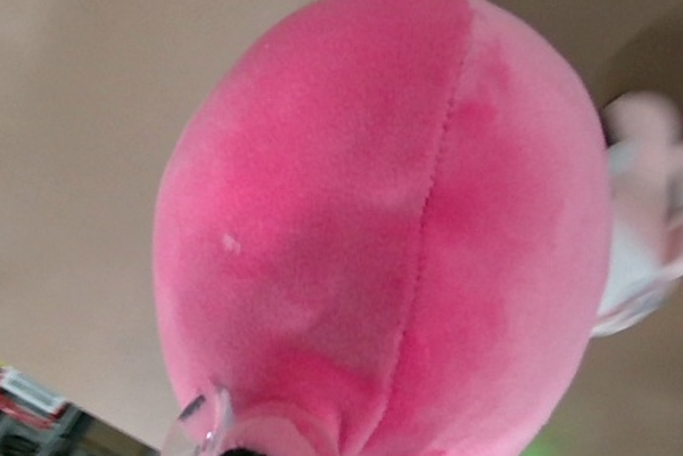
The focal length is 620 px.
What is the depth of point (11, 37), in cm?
59.6
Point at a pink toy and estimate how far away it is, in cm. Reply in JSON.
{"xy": [382, 225], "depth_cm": 14.2}
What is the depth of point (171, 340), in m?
0.158
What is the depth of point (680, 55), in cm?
39.7
